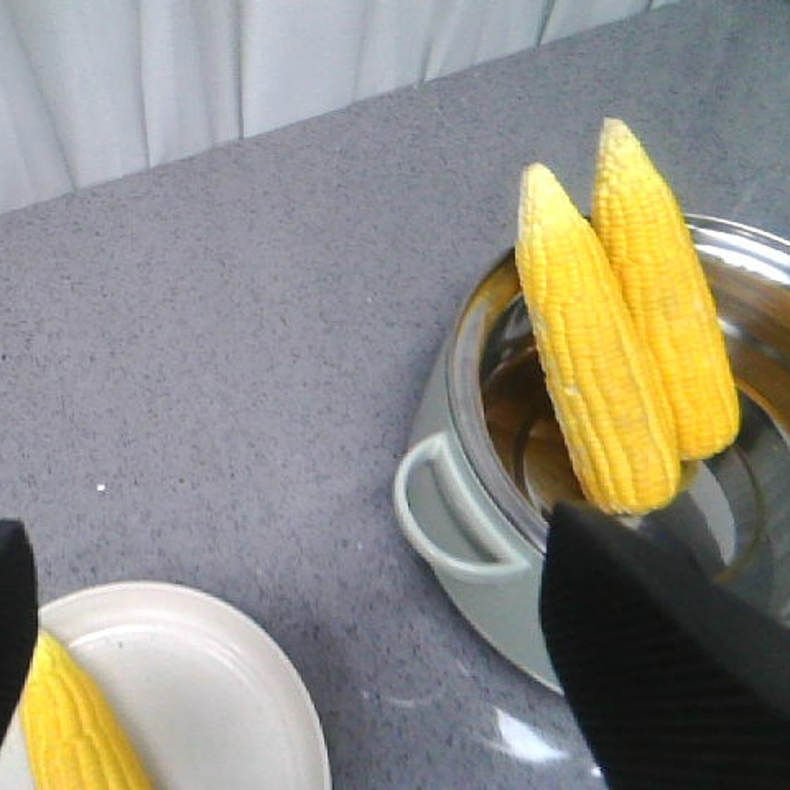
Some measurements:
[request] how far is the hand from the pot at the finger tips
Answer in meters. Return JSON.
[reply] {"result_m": 0.26}
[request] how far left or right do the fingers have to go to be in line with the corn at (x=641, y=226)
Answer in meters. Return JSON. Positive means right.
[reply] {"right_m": 0.18}
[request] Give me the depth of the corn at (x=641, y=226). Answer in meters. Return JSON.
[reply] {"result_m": 0.41}
